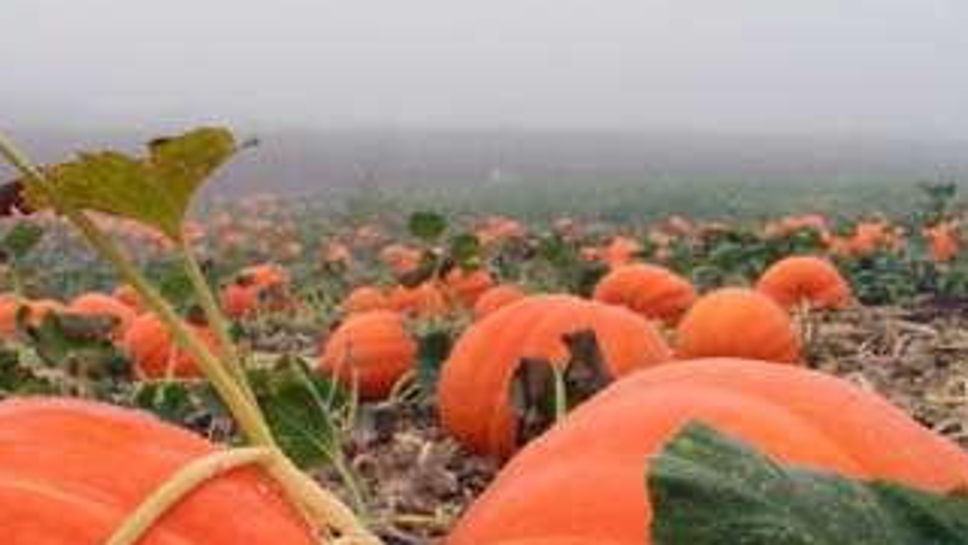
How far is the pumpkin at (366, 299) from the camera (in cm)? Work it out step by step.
Opposite edges: (341, 306), (389, 298)
Real span ≈ 22.7 cm
Span in pixels = √((389 - 341)² + (306 - 298)²) = 49 px
Focal length ≈ 1550 px
Depth = focal length · real span / span in pixels = 1550 · 22.7 / 49 = 718.1 cm
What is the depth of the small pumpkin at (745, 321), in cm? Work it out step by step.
Opposite edges: (673, 336), (803, 343)
Real span ≈ 39.9 cm
Span in pixels = √((803 - 673)² + (343 - 336)²) = 130 px
Depth = focal length · real span / span in pixels = 1550 · 39.9 / 130 = 475.7 cm
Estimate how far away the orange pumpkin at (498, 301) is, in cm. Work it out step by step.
Opposite edges: (473, 313), (521, 287)
Real span ≈ 20.4 cm
Span in pixels = √((521 - 473)² + (313 - 287)²) = 55 px
Depth = focal length · real span / span in pixels = 1550 · 20.4 / 55 = 574.9 cm
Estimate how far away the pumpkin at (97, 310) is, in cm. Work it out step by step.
Opposite edges: (72, 298), (128, 326)
Real span ≈ 24.8 cm
Span in pixels = √((128 - 72)² + (326 - 298)²) = 63 px
Depth = focal length · real span / span in pixels = 1550 · 24.8 / 63 = 610.2 cm
